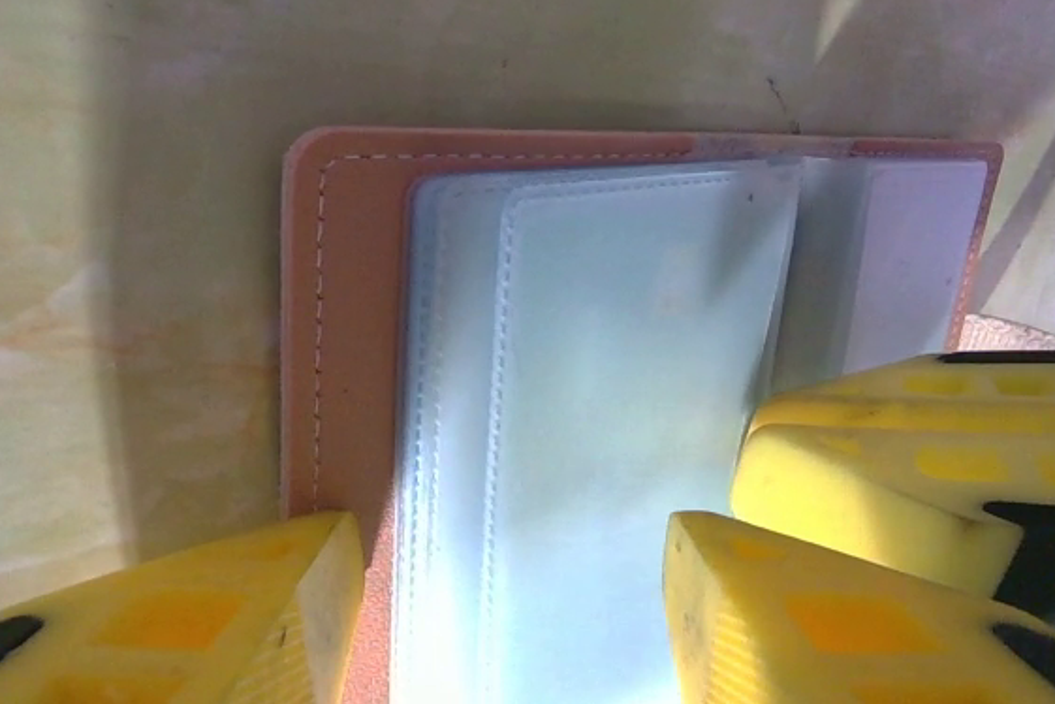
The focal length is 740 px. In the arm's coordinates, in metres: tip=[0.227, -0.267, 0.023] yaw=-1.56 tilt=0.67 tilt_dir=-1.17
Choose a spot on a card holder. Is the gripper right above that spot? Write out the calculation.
Card holder: at (595, 309)
Spot straight below the gripper: (503, 497)
Error right in the picture ≈ 0.013 m
Error up in the picture ≈ 0.023 m
Picture right, in the arm's axes = (cos(yaw), sin(yaw)) = (cos(-1.56), sin(-1.56)) = (0.011, -1.000)
Picture up, in the arm's axes = (-sin(yaw), cos(yaw)) = (1.000, 0.011)
Move = error right × picture right + error up × picture up = 0.013 × (0.011, -1.000) + 0.023 × (1.000, 0.011) = (0.023, -0.013) m
Target = tip + move = (0.227, -0.267) + (0.023, -0.013) = (0.250, -0.280) m
Distance to move = √(0.023² + (-0.013)²) = 0.026 m
Lined up (within 0.02 m)? 0.026 ≥ 0.02, so no
